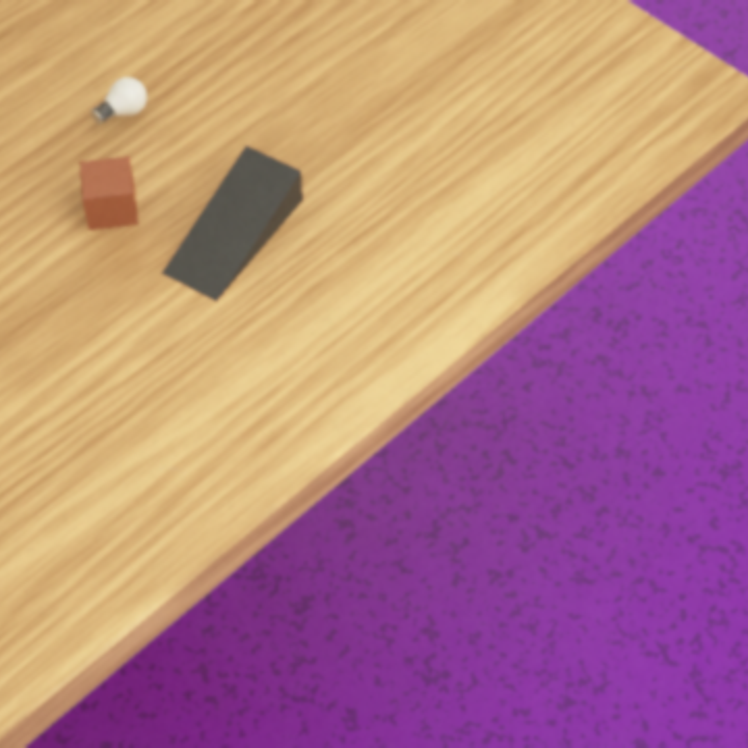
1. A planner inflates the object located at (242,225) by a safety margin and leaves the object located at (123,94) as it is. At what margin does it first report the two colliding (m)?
0.087
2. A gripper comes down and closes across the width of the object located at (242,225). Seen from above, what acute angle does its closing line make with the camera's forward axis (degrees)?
58
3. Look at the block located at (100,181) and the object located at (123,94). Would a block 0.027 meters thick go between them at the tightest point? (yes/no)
Yes.
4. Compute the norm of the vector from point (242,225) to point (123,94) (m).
0.132
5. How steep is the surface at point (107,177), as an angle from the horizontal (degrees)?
0
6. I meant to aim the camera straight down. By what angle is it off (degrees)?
36
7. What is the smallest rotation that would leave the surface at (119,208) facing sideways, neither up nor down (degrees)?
0
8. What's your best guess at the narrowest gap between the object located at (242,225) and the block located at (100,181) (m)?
0.034
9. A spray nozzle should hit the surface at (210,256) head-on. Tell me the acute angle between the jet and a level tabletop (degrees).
74
